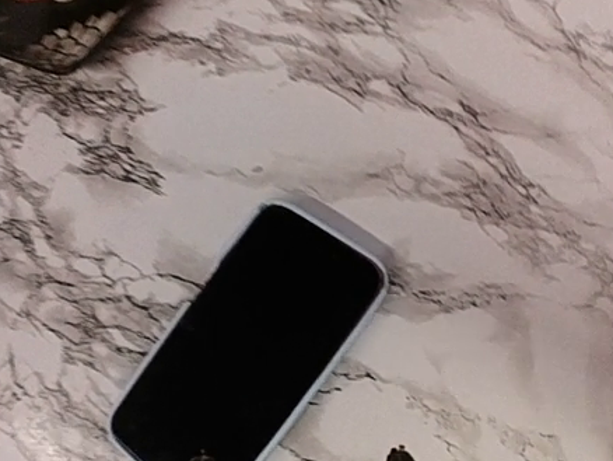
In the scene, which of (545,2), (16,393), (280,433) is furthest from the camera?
(545,2)

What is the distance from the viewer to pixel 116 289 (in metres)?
0.25

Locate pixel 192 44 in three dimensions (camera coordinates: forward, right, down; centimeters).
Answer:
(29.2, -7.4, -12.1)

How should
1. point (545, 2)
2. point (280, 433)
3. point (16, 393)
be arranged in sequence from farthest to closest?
point (545, 2) → point (16, 393) → point (280, 433)

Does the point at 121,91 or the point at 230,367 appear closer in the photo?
the point at 230,367

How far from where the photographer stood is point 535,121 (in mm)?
249

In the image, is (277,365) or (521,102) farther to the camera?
(521,102)

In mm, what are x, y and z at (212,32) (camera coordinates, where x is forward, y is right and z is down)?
(293, -61, -129)

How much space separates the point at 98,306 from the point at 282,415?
0.12 meters

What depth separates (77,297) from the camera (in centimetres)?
24.9

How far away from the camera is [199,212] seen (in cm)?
25.6

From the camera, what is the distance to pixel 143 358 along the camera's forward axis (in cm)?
23.5

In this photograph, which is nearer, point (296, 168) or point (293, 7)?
point (296, 168)

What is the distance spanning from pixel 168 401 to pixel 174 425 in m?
0.01

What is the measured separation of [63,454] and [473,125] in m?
0.29

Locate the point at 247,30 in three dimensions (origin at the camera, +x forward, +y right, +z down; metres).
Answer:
(0.290, -0.038, -0.128)

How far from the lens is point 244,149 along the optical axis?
0.865 feet

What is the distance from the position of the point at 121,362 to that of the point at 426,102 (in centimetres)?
21.8

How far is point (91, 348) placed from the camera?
0.24 meters

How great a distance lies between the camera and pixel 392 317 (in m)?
0.23

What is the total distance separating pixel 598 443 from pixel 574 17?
261 millimetres

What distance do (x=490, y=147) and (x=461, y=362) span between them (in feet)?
0.38

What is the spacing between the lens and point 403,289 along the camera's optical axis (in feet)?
0.76
